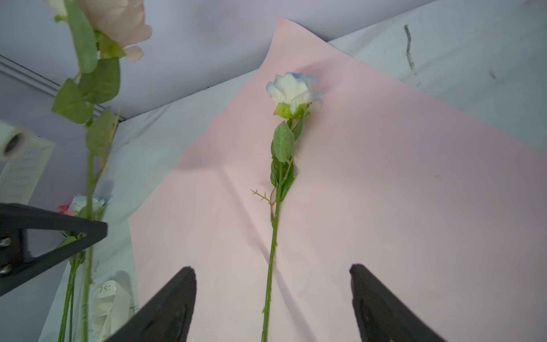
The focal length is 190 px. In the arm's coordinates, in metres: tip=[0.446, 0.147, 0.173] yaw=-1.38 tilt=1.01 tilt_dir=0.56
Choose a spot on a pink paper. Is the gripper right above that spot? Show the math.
Pink paper: pixel (385, 192)
Where the gripper would land: (334, 268)
Error right in the picture ≈ 0.064 m
Error up in the picture ≈ 0.070 m
Picture right, in the arm's axes = (cos(yaw), sin(yaw)) = (cos(-1.38), sin(-1.38)) = (0.190, -0.982)
Picture up, in the arm's axes = (-sin(yaw), cos(yaw)) = (0.982, 0.190)
Move = error right * picture right + error up * picture up = 0.064 * (0.190, -0.982) + 0.070 * (0.982, 0.190) = (0.081, -0.050) m
Goal = tip + move = (0.446, 0.147) + (0.081, -0.050) = (0.527, 0.097) m
Length of the move = sqrt(0.081^2 + (-0.050)^2) = 0.095 m
Lined up (within 0.02 m)? 0.095 >= 0.02, so no
